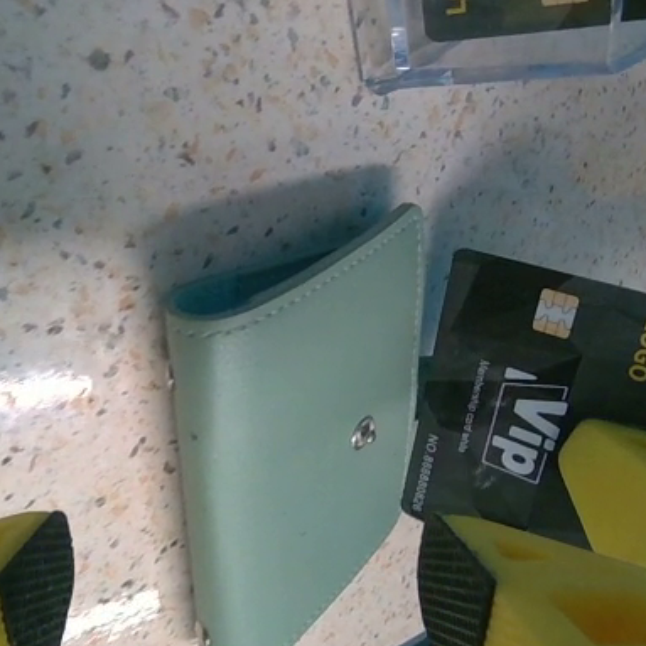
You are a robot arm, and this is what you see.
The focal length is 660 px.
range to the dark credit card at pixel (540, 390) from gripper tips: 0.10 metres.
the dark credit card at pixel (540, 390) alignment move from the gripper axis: Right 0.07 metres / down 0.02 metres.
